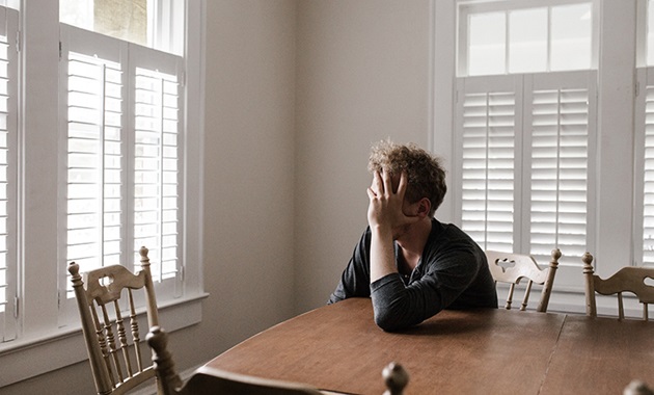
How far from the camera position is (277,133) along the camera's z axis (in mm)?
3861

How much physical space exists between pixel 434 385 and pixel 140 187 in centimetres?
182

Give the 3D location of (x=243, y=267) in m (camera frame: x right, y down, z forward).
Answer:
(-0.47, 0.39, 3.54)

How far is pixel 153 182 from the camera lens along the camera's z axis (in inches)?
111

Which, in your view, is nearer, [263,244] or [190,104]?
[190,104]

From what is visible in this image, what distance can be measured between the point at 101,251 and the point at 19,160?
497mm

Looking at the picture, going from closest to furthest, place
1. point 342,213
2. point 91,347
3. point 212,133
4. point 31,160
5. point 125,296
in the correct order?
point 91,347 < point 31,160 < point 125,296 < point 212,133 < point 342,213

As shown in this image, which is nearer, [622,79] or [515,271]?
[515,271]

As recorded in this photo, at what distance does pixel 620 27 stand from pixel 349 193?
173 cm

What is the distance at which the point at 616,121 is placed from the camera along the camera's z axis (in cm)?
327

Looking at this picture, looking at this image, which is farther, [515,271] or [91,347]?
[515,271]

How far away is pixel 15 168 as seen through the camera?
2.20 meters

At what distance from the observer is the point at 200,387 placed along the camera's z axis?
963mm

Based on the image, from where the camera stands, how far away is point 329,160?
12.9 ft

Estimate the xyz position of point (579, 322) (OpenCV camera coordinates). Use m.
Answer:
(0.78, 0.38, 1.95)

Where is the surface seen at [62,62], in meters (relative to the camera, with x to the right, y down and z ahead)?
(-0.99, -0.50, 2.37)

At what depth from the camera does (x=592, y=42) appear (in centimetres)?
337

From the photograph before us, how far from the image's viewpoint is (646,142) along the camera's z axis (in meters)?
3.23

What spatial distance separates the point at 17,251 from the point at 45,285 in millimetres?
179

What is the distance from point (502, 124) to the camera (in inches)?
138

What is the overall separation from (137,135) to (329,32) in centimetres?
164

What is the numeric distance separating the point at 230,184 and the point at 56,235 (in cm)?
118

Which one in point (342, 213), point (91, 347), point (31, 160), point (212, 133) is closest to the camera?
point (91, 347)
